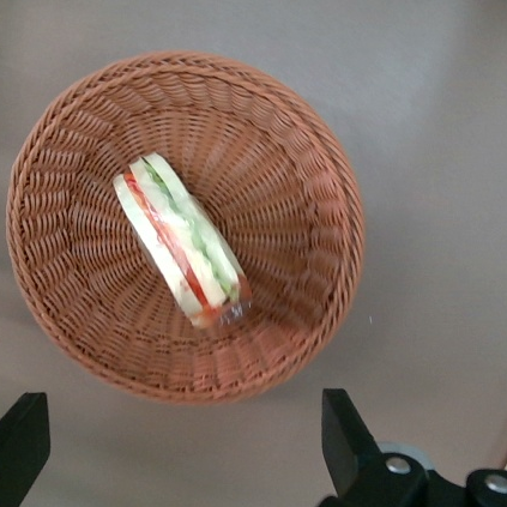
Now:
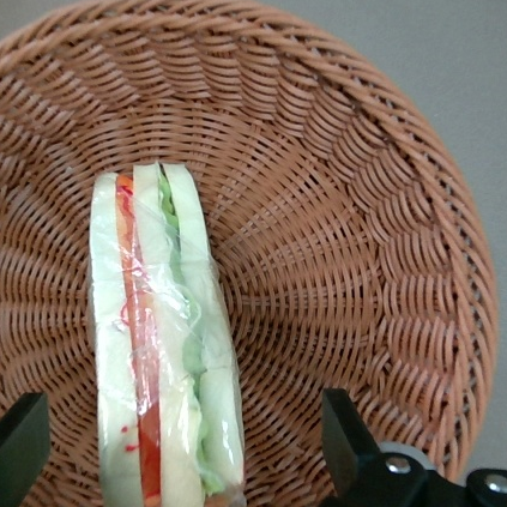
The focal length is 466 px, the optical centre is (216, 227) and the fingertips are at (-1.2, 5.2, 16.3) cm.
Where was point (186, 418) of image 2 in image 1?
[205, 267]
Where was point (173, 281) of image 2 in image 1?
[175, 213]
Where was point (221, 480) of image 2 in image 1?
[228, 283]
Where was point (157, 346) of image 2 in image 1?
[179, 244]
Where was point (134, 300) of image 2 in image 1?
[161, 230]
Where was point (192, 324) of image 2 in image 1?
[192, 228]
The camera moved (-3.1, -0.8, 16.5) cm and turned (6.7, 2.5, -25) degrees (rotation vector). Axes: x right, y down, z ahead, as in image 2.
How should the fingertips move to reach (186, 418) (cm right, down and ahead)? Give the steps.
Match in image 1: (205, 267)
Lens distortion: small
Corrected for the turn = (205, 267) rotated by (-6.7, -2.5, 25) degrees = (157, 308)
Disparity in y = 308 - 418 = -110 px
Pixels from centre = 308 - 227 = 81 px
Depth = (focal length * move down - pixels from centre * move ahead) / disparity = (466 * (-0.8) - 81 * 16.5) / (-110) = (-372.8 - 1336.5) / (-110) = -1709.3 / (-110) = 15.5 cm
Right of the camera = (x - centre x) * depth / focal length = (186 - 216) * 15.5 / 466 = -1.0 cm
Down from the camera = (y - centre y) * depth / focal length = (418 - 227) * 15.5 / 466 = 6.4 cm
Offset = (right, down, depth) - fingertips = (-1.0, 6.4, 15.5) - (-1.2, 5.2, 16.3) = (0.2, 1.2, -0.8) cm
Would the fingertips close on that exact spot? maybe
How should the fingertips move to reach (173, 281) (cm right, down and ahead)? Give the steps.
Match in image 1: (175, 213)
Lens distortion: small
Corrected for the turn = (175, 213) rotated by (-6.7, -2.5, 25) degrees = (153, 245)
Disparity in y = 245 - 281 = -36 px
Pixels from centre = 245 - 227 = 18 px
Depth = (focal length * move down - pixels from centre * move ahead) / disparity = (466 * (-0.8) - 18 * 16.5) / (-36) = (-372.8 - 297) / (-36) = -669.8 / (-36) = 18.6 cm
Right of the camera = (x - centre x) * depth / focal length = (173 - 216) * 18.6 / 466 = -1.7 cm
Down from the camera = (y - centre y) * depth / focal length = (281 - 227) * 18.6 / 466 = 2.2 cm
Offset = (right, down, depth) - fingertips = (-1.7, 2.2, 18.6) - (-1.2, 5.2, 16.3) = (-0.5, -3.0, 2.3) cm
Would the fingertips close on that exact spot? no
